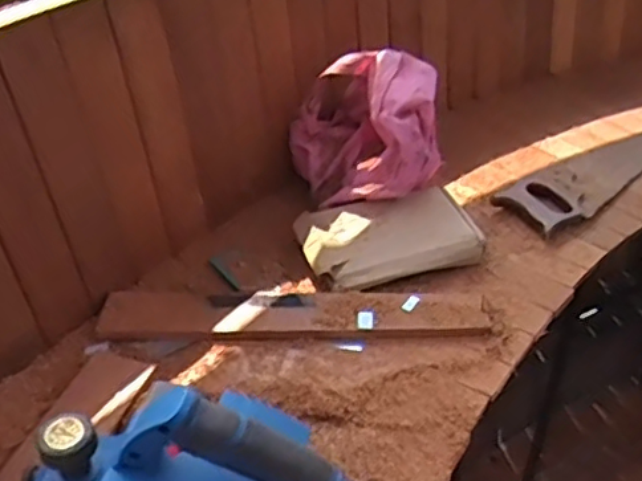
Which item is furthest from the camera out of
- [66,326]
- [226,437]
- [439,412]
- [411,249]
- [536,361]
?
[536,361]

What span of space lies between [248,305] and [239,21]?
35.9 cm

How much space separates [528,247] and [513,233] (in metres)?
0.029

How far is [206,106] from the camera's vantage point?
3.100ft

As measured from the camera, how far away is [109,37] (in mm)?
810

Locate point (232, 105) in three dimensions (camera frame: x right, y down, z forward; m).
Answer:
(-0.111, -0.172, 0.977)

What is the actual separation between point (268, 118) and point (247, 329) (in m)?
0.333

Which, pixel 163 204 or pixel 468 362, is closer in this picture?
pixel 468 362

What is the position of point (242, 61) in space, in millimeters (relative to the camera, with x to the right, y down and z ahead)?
(-99, -227, 972)

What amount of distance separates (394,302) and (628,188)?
46.0cm

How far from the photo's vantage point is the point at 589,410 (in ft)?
6.076

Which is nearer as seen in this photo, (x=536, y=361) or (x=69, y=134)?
(x=69, y=134)

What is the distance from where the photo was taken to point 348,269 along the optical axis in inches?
34.98

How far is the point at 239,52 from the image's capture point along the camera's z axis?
965mm

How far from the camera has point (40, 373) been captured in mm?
781

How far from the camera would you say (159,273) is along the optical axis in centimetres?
92.3

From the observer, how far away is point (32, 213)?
2.550ft

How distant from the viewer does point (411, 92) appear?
0.975 meters

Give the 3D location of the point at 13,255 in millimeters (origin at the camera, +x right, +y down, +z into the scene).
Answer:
(-297, 14, 764)

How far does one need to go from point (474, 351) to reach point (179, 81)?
46.2cm

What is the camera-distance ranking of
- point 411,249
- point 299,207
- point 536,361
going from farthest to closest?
point 536,361 > point 299,207 > point 411,249

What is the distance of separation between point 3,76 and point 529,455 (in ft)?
4.720

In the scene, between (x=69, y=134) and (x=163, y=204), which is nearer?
(x=69, y=134)
